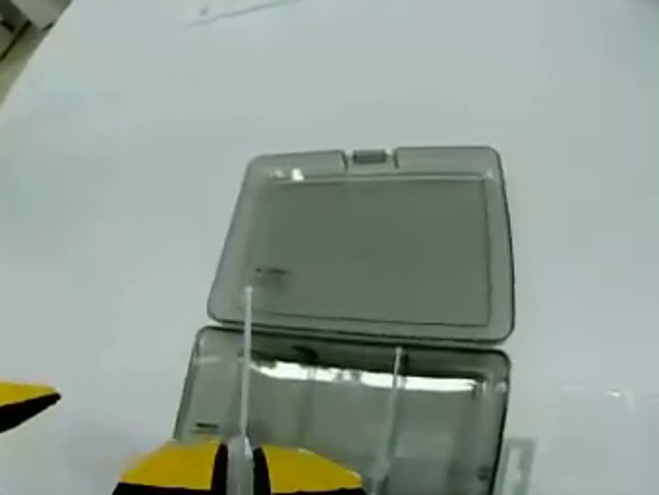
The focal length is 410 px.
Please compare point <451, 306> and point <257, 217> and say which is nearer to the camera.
point <451, 306>
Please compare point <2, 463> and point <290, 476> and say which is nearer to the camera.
point <290, 476>
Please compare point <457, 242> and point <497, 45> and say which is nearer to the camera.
point <457, 242>
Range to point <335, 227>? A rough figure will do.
approx. 24 cm
